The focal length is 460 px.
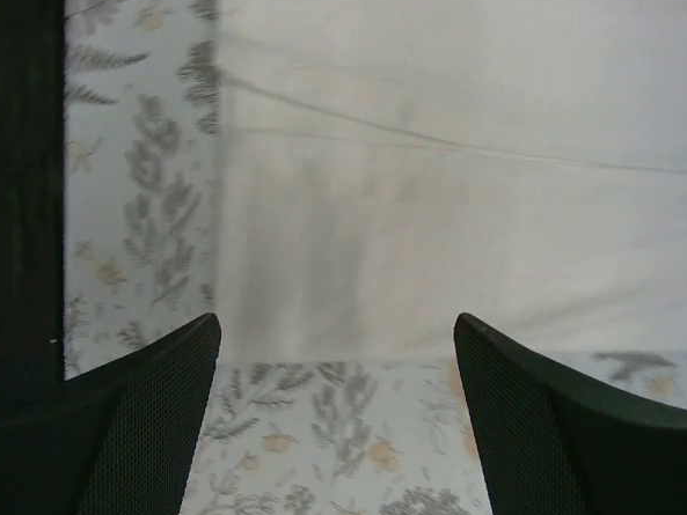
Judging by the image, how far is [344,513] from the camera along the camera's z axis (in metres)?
0.269

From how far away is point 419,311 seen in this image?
0.261 meters

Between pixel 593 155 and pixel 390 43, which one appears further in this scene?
pixel 593 155

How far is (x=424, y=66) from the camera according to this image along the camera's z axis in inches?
9.67

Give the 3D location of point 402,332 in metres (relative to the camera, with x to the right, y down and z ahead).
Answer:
(0.034, 0.043, 0.261)

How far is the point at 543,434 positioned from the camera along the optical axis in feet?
0.277

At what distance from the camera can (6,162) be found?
0.220 meters

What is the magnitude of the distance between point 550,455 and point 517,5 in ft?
0.816

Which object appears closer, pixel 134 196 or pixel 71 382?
pixel 71 382

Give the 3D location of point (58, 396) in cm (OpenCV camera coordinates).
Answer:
(-5.2, 2.5, 8.1)

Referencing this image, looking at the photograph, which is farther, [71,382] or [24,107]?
[24,107]

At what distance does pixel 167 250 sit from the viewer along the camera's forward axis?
0.774 feet

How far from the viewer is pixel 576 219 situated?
270mm

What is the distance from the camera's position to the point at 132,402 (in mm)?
88

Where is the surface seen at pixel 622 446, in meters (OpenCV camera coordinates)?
(0.038, 0.026, 0.061)

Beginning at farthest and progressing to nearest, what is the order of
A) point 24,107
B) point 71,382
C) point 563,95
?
point 563,95
point 24,107
point 71,382

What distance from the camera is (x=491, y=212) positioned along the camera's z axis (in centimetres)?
26.1

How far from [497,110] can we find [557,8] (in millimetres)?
65

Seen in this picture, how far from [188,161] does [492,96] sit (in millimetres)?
169

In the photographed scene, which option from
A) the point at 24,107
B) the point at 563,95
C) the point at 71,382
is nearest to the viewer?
the point at 71,382

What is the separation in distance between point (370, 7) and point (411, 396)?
21.6cm

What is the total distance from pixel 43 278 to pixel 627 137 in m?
0.333

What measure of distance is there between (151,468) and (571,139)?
267 millimetres
